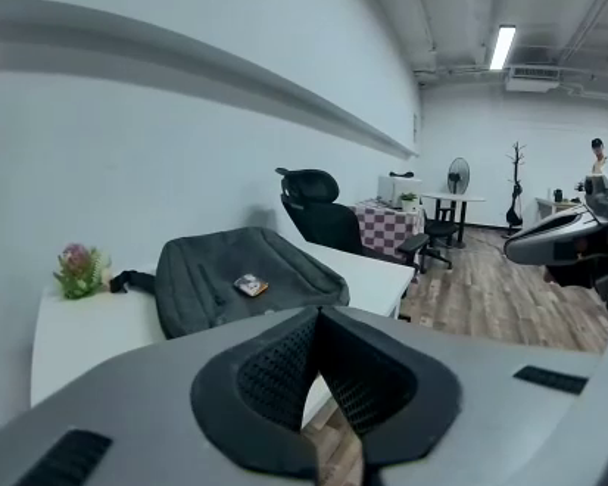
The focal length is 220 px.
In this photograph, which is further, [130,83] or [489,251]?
[489,251]

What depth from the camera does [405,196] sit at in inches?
68.10

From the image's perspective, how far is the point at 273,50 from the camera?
2.478ft

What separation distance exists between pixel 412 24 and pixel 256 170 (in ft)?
10.054

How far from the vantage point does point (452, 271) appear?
2.239 meters

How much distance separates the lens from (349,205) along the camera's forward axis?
2007 millimetres

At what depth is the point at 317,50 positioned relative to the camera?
0.985 m

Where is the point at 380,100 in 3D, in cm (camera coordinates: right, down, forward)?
(78.6, -143.3, 189.0)

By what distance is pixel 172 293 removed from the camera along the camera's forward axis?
1.204ft

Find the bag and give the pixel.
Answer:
(245, 282)

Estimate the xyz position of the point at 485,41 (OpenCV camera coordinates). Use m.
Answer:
(2.815, -2.953, 1.901)

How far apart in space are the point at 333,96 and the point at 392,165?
2148mm

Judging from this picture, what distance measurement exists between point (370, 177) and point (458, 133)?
3.015 m

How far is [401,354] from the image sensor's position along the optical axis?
0.072 m

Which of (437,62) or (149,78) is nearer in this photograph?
(149,78)

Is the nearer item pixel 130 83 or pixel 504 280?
pixel 130 83

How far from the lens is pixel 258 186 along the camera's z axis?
109.3cm

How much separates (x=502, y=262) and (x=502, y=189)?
2092 mm
